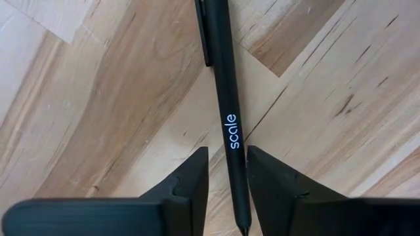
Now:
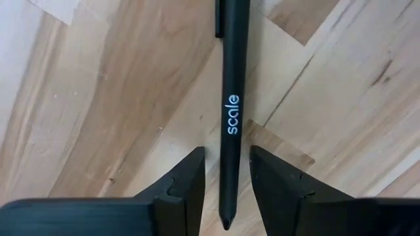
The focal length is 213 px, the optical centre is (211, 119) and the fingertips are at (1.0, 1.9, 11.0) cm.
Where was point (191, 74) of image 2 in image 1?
[178, 94]
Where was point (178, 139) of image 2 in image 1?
[162, 152]
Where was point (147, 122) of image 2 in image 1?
[134, 135]
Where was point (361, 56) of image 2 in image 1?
[327, 90]
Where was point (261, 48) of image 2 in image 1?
[241, 77]
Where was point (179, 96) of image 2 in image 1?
[166, 113]
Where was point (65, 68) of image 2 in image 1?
[61, 81]
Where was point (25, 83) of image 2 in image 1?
[21, 92]
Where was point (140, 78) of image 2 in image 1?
[131, 95]
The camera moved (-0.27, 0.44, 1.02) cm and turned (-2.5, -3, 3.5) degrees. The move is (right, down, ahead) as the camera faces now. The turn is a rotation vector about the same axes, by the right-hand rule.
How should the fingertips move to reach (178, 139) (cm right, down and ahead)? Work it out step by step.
Match in image 1: (162, 152)
Lens distortion: small
With the camera's turn undone = (162, 152) rotated by (2.5, 3, -3.5) degrees = (176, 145)
Disparity in y = 145 − 139 = 6 px, too small to triangulate
Depth ≈ 10.6 cm
Right of the camera = (x − centre x) × depth / focal length = (178 − 211) × 10.6 / 213 = -1.6 cm
Down from the camera = (y − centre y) × depth / focal length = (139 − 119) × 10.6 / 213 = 1.0 cm
Offset = (right, down, depth) − fingertips = (-1.6, 1.0, 10.6) − (1.0, 1.9, 11.0) = (-2.6, -0.9, -0.4) cm
Would the fingertips close on that exact spot? maybe
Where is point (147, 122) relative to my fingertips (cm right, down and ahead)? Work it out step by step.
Match in image 1: (134, 135)
Lens distortion: small
With the camera's turn undone = (134, 135) rotated by (2.5, 3, -3.5) degrees = (147, 130)
Disparity in y = 130 − 122 = 8 px, too small to triangulate
Depth ≈ 10.3 cm
Right of the camera = (x − centre x) × depth / focal length = (147 − 211) × 10.3 / 213 = -3.1 cm
Down from the camera = (y − centre y) × depth / focal length = (122 − 119) × 10.3 / 213 = 0.1 cm
Offset = (right, down, depth) − fingertips = (-3.1, 0.1, 10.3) − (1.0, 1.9, 11.0) = (-4.1, -1.8, -0.7) cm
Would the fingertips close on that exact spot? no
